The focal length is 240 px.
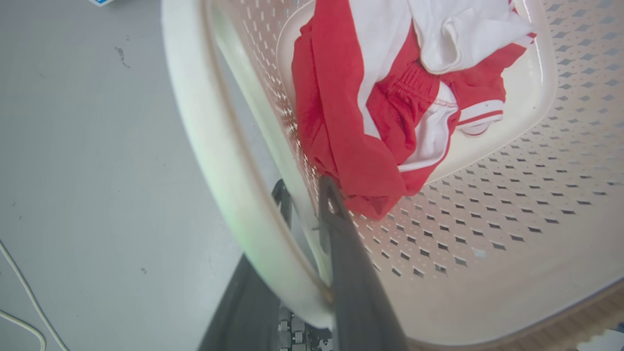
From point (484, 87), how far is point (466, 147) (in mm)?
61

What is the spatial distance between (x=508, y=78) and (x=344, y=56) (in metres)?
0.177

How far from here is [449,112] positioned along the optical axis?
0.634ft

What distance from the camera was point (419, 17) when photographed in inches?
6.01

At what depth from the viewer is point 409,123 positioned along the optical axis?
192mm

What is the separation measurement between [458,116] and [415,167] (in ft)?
0.180

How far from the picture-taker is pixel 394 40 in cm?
15.7

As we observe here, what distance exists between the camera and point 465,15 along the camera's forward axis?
6.34 inches

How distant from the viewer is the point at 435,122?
0.639ft

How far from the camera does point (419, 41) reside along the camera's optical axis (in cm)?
16.1

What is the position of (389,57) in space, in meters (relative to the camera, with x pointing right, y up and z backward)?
(0.053, 0.075, -0.162)

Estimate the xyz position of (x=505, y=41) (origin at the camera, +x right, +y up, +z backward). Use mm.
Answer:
(143, 93, -170)

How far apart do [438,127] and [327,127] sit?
3.77 inches

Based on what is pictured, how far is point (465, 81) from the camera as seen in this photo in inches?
7.52

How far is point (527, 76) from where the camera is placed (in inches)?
8.62

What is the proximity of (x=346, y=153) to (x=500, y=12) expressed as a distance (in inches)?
5.88

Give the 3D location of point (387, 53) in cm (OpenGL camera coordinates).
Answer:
(5.1, 7.6, -15.9)

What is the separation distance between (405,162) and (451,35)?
0.096m
